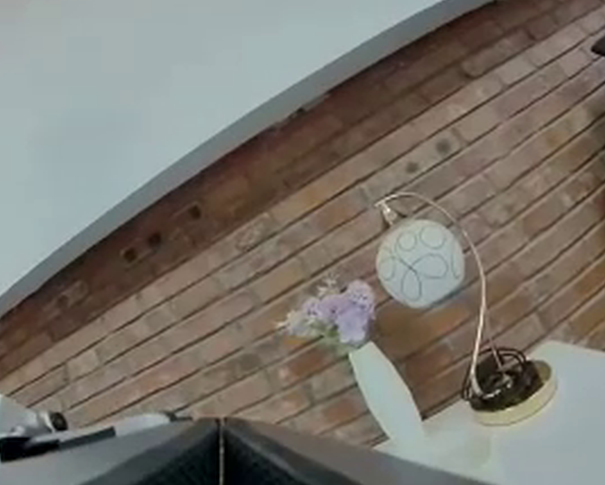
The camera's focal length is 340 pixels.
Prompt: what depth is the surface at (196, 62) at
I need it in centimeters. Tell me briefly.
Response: Depth: 64.8 centimetres.

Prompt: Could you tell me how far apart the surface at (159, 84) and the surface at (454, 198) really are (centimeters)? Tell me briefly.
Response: Approximately 66.2 centimetres.

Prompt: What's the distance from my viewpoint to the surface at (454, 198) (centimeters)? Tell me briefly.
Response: Depth: 71.7 centimetres.

